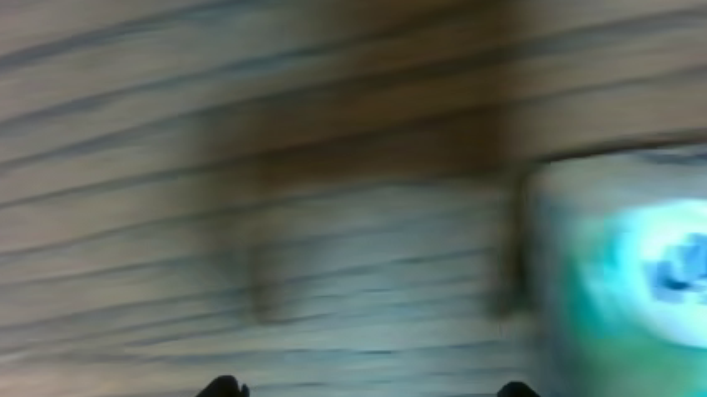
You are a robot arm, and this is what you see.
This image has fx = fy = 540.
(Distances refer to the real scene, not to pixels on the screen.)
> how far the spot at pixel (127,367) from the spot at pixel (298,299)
approx. 0.042 m
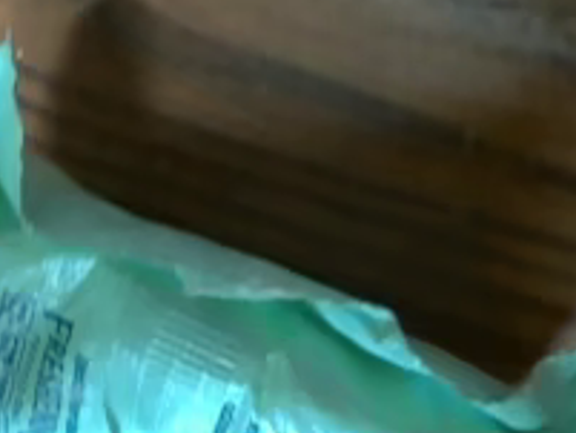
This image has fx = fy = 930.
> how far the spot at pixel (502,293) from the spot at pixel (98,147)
approx. 0.054 m
